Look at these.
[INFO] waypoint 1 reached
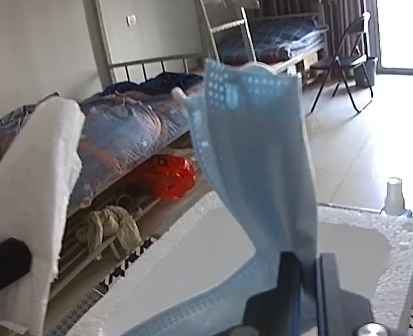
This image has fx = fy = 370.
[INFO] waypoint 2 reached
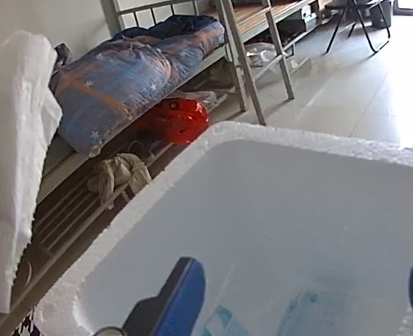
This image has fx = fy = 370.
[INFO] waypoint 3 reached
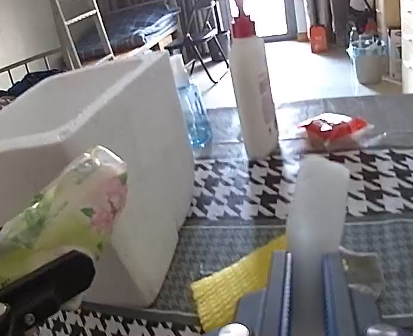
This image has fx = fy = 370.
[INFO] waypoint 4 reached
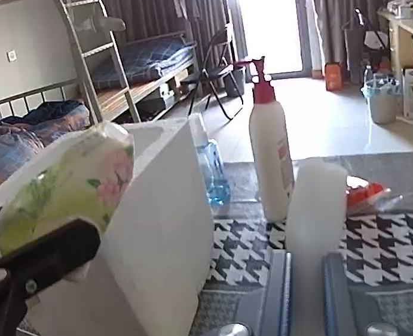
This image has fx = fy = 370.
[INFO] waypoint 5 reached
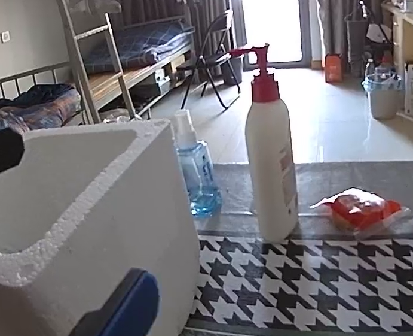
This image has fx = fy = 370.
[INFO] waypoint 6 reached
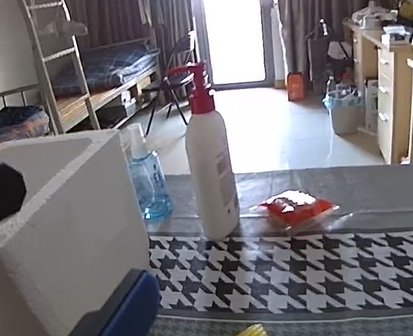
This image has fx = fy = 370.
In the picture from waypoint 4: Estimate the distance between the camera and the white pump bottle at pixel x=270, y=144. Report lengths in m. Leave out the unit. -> 0.40
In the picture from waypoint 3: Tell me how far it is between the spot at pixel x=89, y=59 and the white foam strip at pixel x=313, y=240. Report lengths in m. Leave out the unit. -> 3.10
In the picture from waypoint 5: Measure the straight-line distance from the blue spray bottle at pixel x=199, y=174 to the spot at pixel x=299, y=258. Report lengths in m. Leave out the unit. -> 0.15
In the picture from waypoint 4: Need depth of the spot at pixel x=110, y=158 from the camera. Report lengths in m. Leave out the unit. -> 0.17
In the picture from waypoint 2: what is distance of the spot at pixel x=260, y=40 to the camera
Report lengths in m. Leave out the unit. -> 2.52
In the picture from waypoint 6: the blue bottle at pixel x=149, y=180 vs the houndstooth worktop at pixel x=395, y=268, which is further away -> blue bottle
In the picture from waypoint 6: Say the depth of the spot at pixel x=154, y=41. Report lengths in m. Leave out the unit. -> 3.64
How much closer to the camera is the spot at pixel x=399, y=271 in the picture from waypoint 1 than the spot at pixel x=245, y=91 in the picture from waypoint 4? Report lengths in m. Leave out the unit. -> 3.49
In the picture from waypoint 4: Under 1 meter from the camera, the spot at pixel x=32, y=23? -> no
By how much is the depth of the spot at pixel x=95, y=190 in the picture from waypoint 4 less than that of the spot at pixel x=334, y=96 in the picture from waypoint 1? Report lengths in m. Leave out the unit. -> 2.97
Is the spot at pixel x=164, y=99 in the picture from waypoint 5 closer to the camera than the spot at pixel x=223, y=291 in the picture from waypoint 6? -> no
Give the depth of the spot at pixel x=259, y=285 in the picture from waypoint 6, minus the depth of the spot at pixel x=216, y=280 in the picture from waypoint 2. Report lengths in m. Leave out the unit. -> 0.09
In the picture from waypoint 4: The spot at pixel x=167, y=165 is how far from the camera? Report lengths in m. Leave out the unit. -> 0.31
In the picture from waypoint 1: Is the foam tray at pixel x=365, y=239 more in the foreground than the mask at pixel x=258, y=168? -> no
